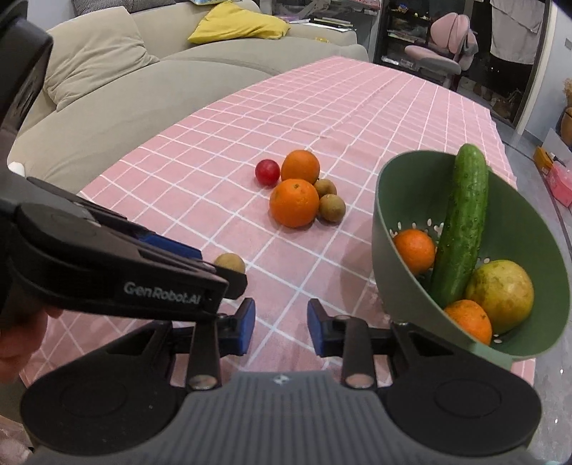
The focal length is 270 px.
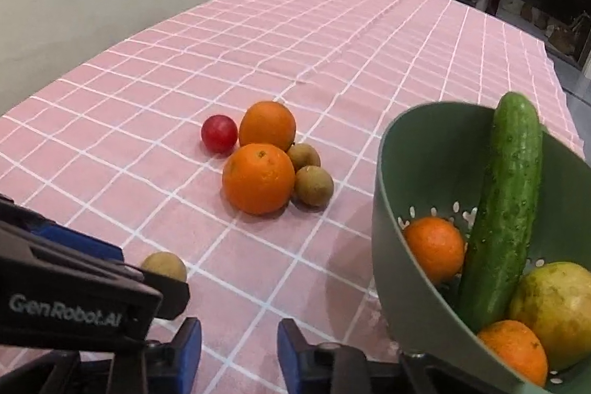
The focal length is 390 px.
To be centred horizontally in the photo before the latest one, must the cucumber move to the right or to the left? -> Left.
